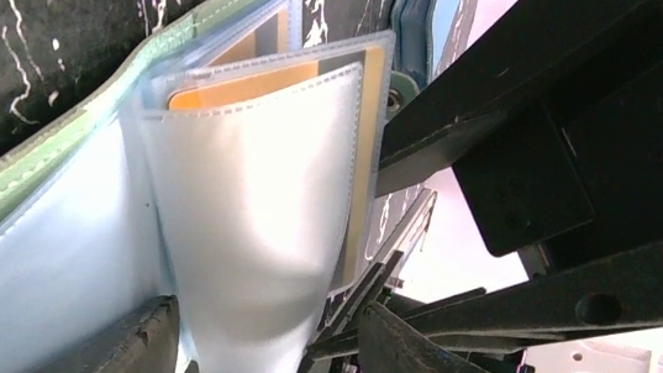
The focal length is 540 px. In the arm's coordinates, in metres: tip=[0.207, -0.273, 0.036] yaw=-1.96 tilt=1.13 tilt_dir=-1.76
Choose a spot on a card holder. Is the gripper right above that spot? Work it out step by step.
Card holder: pixel (251, 161)
Spot straight below the gripper: (264, 309)
Gap right in the image ~ -0.001 m
Gap up in the image ~ 0.047 m
Image right, in the arm's axes = (cos(yaw), sin(yaw)) = (cos(-1.96), sin(-1.96)) = (-0.379, -0.925)
Image up, in the arm's axes = (-sin(yaw), cos(yaw)) = (0.925, -0.379)
Move = gap right * image right + gap up * image up = -0.001 * (-0.379, -0.925) + 0.047 * (0.925, -0.379) = (0.044, -0.017) m
Target = tip + move = (0.207, -0.273) + (0.044, -0.017) = (0.251, -0.290) m
Length of the move = sqrt(0.044**2 + (-0.017)**2) = 0.047 m
Lined up (within 0.02 m)? 0.047 >= 0.02, so no
